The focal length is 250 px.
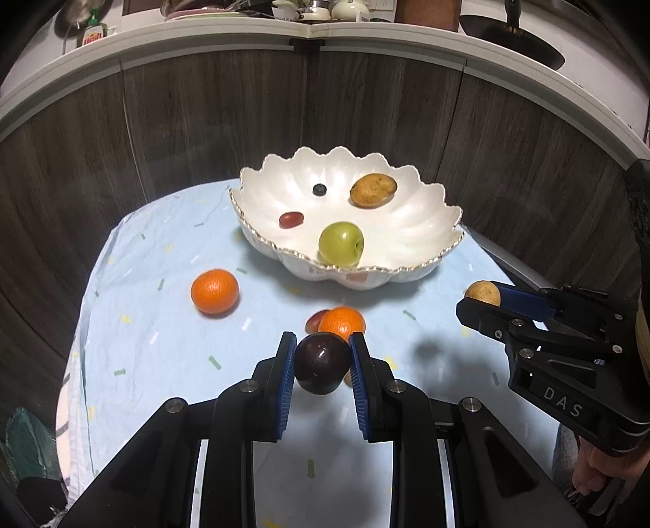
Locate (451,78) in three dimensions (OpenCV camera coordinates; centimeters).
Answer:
(23.7, -36.1, 30.4)

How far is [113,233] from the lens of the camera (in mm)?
281

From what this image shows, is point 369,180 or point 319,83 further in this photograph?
point 319,83

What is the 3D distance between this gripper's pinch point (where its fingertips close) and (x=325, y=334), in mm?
21

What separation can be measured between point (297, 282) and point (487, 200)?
0.410 meters

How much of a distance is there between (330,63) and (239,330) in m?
0.600

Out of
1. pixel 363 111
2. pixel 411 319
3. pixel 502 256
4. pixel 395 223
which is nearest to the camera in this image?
pixel 411 319

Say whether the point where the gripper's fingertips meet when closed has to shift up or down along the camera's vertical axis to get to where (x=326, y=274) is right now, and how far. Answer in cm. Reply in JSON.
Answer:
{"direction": "up", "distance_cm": 3.5}

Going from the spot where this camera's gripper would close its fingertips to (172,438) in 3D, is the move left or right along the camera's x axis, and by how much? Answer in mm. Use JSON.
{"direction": "left", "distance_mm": 41}

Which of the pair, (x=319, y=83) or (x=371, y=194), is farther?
(x=319, y=83)

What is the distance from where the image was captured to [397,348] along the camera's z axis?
0.218m

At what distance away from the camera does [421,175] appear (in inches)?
18.63

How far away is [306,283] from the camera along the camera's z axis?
0.266m

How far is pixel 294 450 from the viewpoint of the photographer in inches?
5.92

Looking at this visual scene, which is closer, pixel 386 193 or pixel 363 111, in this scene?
pixel 386 193

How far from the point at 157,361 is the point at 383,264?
0.261m

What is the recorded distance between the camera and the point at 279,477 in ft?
0.440

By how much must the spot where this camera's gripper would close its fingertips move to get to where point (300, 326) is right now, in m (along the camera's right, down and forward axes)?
(-0.021, 0.013, 0.098)

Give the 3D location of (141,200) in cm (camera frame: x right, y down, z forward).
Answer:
(-35.6, -14.9, 38.0)

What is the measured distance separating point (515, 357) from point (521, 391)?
0.017 metres

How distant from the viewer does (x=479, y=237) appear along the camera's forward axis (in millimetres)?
454

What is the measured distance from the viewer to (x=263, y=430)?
61 millimetres

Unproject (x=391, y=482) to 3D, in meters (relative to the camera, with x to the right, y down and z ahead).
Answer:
(0.051, 0.154, 0.132)

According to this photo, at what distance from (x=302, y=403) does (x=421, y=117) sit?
1.687 ft

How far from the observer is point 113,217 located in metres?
0.345

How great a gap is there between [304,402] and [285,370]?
11.3cm

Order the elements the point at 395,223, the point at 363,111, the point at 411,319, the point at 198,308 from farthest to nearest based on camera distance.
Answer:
the point at 363,111 → the point at 395,223 → the point at 411,319 → the point at 198,308
